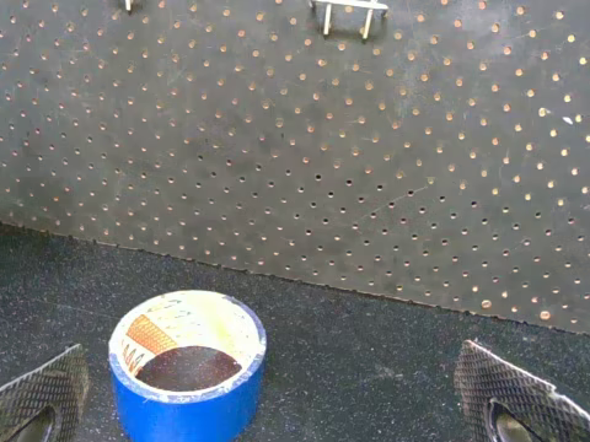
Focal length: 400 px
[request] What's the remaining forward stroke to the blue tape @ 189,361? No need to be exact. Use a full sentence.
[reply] The forward offset of the blue tape @ 189,361 from the gripper's fingertips along the gripper's pointing direction is 13 centimeters.
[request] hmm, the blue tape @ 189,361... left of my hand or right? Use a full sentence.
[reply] The lateral correction needed for the blue tape @ 189,361 is to the left.
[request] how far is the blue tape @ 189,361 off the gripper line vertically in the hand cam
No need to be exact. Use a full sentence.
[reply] In the wrist view, the vertical jog that puts the tool tip in line with the blue tape @ 189,361 is 14 centimeters down.
